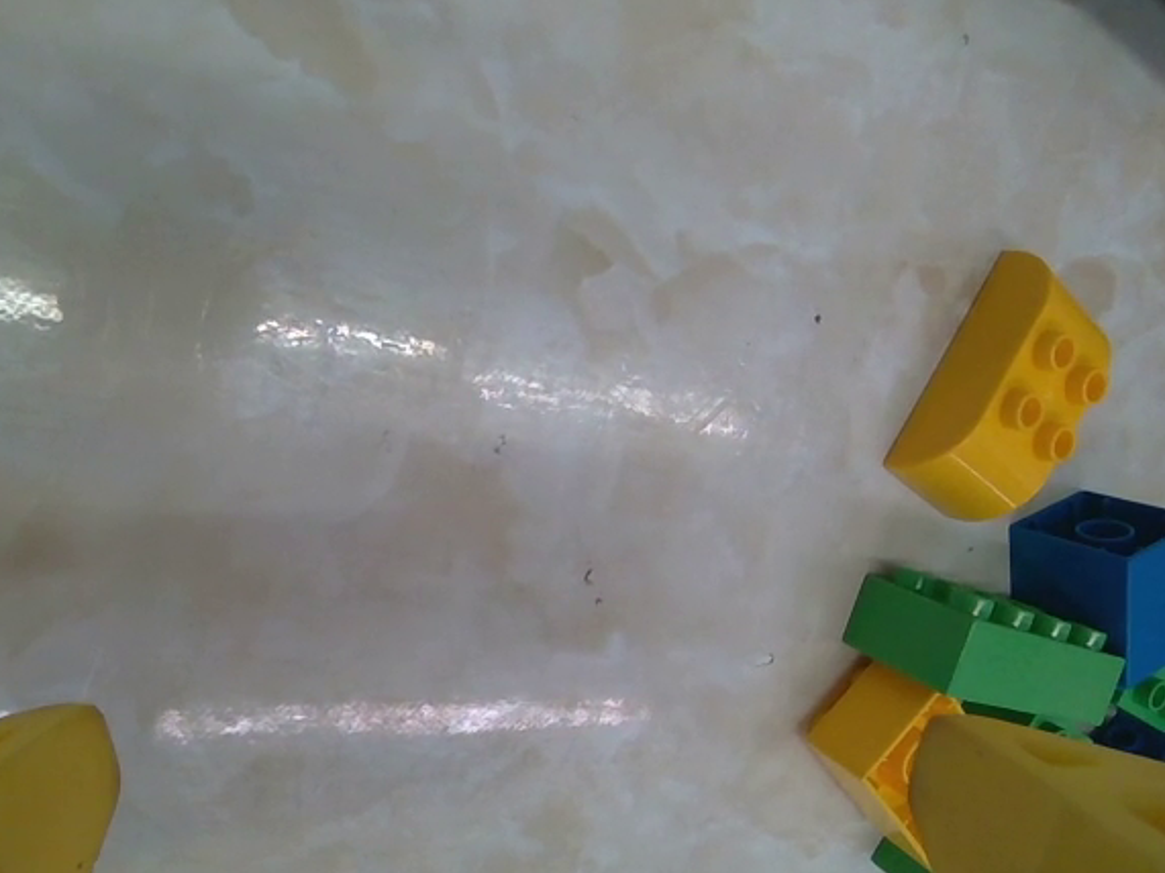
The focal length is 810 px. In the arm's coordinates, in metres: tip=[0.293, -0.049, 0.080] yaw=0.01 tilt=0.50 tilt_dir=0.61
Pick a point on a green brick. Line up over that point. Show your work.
Green brick: pixel (984, 647)
Where the gripper would land: (368, 579)
Gap right in the picture ~ 0.133 m
Gap up in the picture ~ -0.024 m
Picture right, in the arm's axes = (cos(yaw), sin(yaw)) = (cos(0.01), sin(0.01)) = (1.000, 0.010)
Picture up, in the arm's axes = (-sin(yaw), cos(yaw)) = (-0.010, 1.000)
Move = gap right * picture right + gap up * picture up = 0.133 * (1.000, 0.010) + (-0.024) * (-0.010, 1.000) = (0.133, -0.023) m
Target = tip + move = (0.293, -0.049) + (0.133, -0.023) = (0.426, -0.072) m
Length of the move = sqrt(0.133**2 + (-0.023)**2) = 0.135 m
Already lined up (within 0.02 m)? 0.135 >= 0.02, so no
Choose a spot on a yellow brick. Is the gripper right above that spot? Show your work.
Yellow brick: pixel (994, 421)
Where the gripper would land: (368, 579)
Gap right in the picture ~ 0.143 m
Gap up in the picture ~ 0.026 m
Picture right, in the arm's axes = (cos(yaw), sin(yaw)) = (cos(0.01), sin(0.01)) = (1.000, 0.010)
Picture up, in the arm's axes = (-sin(yaw), cos(yaw)) = (-0.010, 1.000)
Move = gap right * picture right + gap up * picture up = 0.143 * (1.000, 0.010) + 0.026 * (-0.010, 1.000) = (0.143, 0.027) m
Target = tip + move = (0.293, -0.049) + (0.143, 0.027) = (0.436, -0.022) m
Length of the move = sqrt(0.143**2 + 0.027**2) = 0.146 m
Lined up (within 0.02 m)? 0.146 >= 0.02, so no
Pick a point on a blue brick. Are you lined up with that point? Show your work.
Blue brick: pixel (1088, 555)
Where the gripper would land: (368, 579)
Gap right in the picture ~ 0.183 m
Gap up in the picture ~ -0.012 m, after correcting for the viewing angle (in raw pixels, the point is above the landing spot)
Picture right, in the arm's axes = (cos(yaw), sin(yaw)) = (cos(0.01), sin(0.01)) = (1.000, 0.010)
Picture up, in the arm's axes = (-sin(yaw), cos(yaw)) = (-0.010, 1.000)
Move = gap right * picture right + gap up * picture up = 0.183 * (1.000, 0.010) + (-0.012) * (-0.010, 1.000) = (0.183, -0.010) m
Target = tip + move = (0.293, -0.049) + (0.183, -0.010) = (0.476, -0.059) m
Length of the move = sqrt(0.183**2 + (-0.010)**2) = 0.183 m
Lined up (within 0.02 m)? 0.183 >= 0.02, so no
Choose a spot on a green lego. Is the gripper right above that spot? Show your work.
Green lego: pixel (890, 859)
Where the gripper would land: (368, 579)
Gap right in the picture ~ 0.145 m
Gap up in the picture ~ -0.102 m
Picture right, in the arm's axes = (cos(yaw), sin(yaw)) = (cos(0.01), sin(0.01)) = (1.000, 0.010)
Picture up, in the arm's axes = (-sin(yaw), cos(yaw)) = (-0.010, 1.000)
Move = gap right * picture right + gap up * picture up = 0.145 * (1.000, 0.010) + (-0.102) * (-0.010, 1.000) = (0.146, -0.101) m
Target = tip + move = (0.293, -0.049) + (0.146, -0.101) = (0.439, -0.150) m
Length of the move = sqrt(0.146**2 + (-0.101)**2) = 0.178 m
Lined up (within 0.02 m)? 0.178 >= 0.02, so no
